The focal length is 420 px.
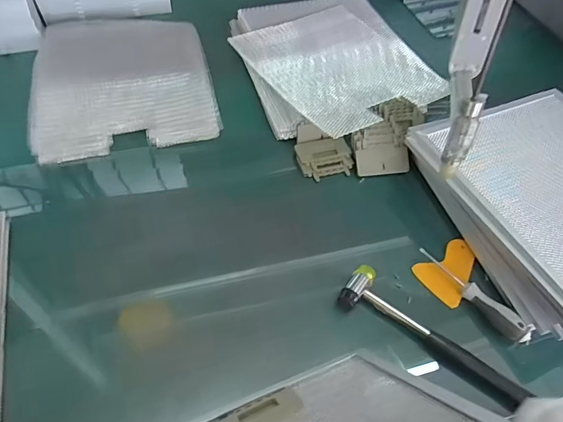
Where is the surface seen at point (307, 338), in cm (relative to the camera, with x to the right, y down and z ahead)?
(4.2, 20.8, 68.4)

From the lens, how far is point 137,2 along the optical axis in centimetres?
85.3

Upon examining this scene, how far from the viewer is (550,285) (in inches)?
19.12

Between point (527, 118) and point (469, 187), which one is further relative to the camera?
point (527, 118)

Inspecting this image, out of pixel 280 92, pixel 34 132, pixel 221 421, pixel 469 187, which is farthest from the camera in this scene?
pixel 280 92

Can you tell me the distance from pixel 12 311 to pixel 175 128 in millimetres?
544

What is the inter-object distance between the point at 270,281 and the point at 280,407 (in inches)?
12.70

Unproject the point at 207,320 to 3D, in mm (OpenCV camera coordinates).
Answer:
(-134, 199, 753)

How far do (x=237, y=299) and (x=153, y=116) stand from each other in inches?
13.58

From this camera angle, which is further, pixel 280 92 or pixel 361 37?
pixel 361 37

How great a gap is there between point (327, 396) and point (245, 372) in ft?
1.066

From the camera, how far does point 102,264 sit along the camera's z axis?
953 mm

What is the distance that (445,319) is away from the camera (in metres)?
0.593

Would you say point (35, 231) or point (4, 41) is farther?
point (35, 231)

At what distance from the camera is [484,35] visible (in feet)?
0.844

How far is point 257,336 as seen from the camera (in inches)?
28.35

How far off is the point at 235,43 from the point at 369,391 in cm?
64.8

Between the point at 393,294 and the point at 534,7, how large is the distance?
2.506 feet

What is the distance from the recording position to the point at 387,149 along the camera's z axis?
26.53 inches

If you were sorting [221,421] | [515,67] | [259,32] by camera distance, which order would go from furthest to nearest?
[515,67] > [259,32] > [221,421]

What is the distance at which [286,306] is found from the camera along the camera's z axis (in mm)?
712

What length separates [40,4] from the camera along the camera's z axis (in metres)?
0.790

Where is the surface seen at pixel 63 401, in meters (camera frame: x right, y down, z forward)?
(-0.473, 0.413, 0.887)
